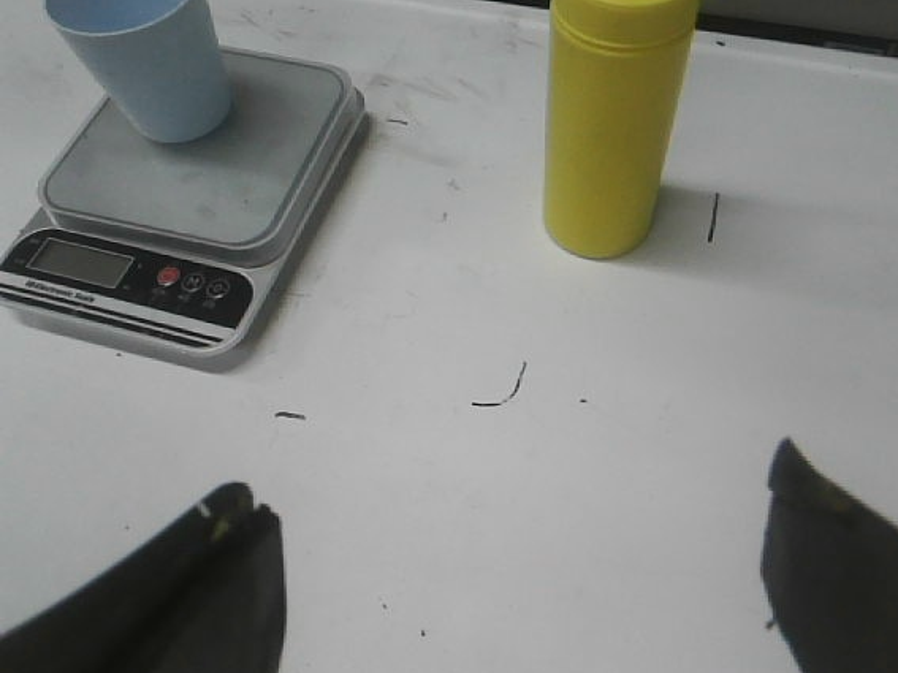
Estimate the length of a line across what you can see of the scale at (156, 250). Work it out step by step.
Actual size: about 19.8 cm
Opposite edges: (103, 342), (258, 54)
Size in pixels = sqrt((258 - 103)^2 + (342 - 54)^2) = 327 px
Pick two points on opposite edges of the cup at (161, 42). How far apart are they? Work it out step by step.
Actual size: about 6.4 cm
Opposite edges: (85, 63), (213, 28)
Size in pixels = sqrt((213 - 85)^2 + (63 - 28)^2) = 133 px
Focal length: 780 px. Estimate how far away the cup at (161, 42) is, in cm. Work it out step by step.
Distance from the camera = focal length * actual size / size in pixels = 780 * 6.4 / 133 = 37.5 cm
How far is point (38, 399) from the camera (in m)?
0.402
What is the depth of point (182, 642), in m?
0.088
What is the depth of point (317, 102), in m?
0.463
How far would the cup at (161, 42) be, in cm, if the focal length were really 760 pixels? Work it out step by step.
Distance from the camera = focal length * actual size / size in pixels = 760 * 6.4 / 133 = 36.6 cm
